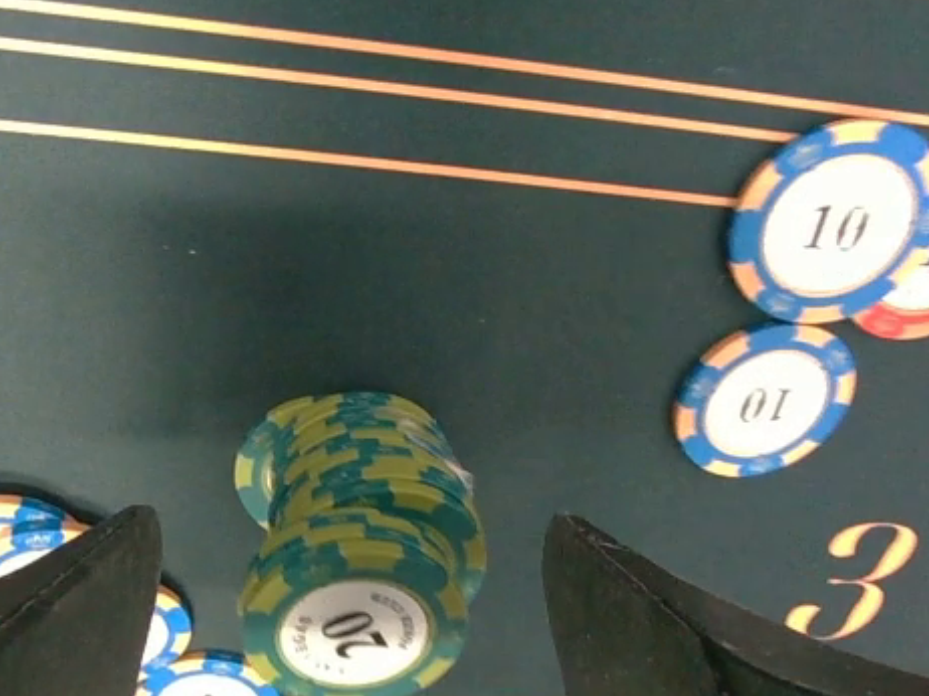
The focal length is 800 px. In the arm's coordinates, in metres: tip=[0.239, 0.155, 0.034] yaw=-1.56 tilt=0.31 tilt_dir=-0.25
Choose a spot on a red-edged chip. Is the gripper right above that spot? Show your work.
Red-edged chip: at (915, 310)
Spot straight below the gripper: (352, 527)
Error right in the image ≈ 0.121 m
Error up in the image ≈ 0.030 m
Image right, in the arm's axes = (cos(yaw), sin(yaw)) = (cos(-1.56), sin(-1.56)) = (0.011, -1.000)
Image up, in the arm's axes = (-sin(yaw), cos(yaw)) = (1.000, 0.011)
Move = error right * image right + error up * image up = 0.121 * (0.011, -1.000) + 0.030 * (1.000, 0.011) = (0.031, -0.121) m
New position = tip + move = (0.239, 0.155) + (0.031, -0.121) = (0.270, 0.034) m
Distance to move = sqrt(0.031^2 + (-0.121)^2) = 0.125 m
Lined up (within 0.02 m)? 0.125 >= 0.02, so no
